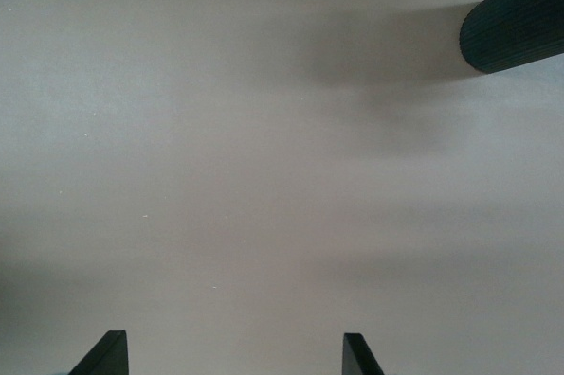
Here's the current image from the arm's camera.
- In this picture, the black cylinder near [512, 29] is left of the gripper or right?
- Right.
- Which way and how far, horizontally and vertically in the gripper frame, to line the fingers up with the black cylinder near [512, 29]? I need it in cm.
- 28 centimeters to the right, 22 centimeters up.
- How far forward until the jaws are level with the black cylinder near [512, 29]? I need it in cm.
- 25 centimeters.
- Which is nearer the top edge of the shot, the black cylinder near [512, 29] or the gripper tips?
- The black cylinder near [512, 29].
